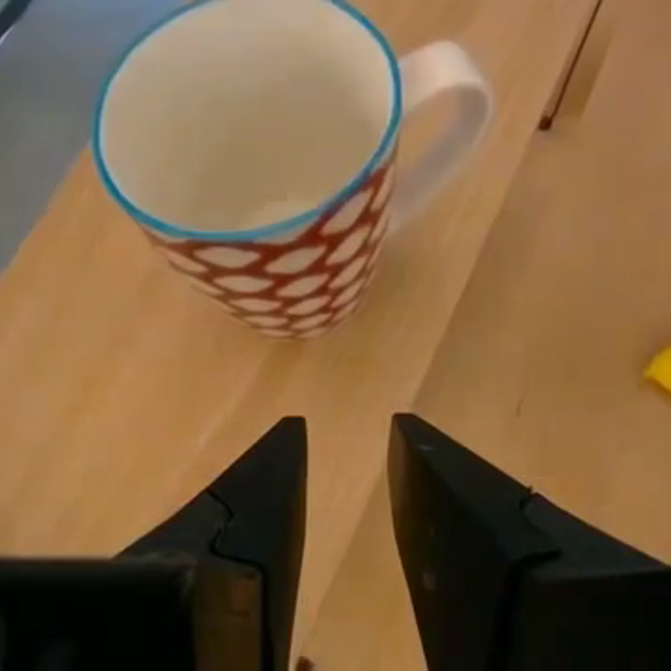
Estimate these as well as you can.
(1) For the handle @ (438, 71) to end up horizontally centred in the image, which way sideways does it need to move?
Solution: left
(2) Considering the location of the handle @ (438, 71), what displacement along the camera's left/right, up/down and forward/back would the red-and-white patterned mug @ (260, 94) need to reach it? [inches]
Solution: right: 2.0, up: 0.0, back: 0.5
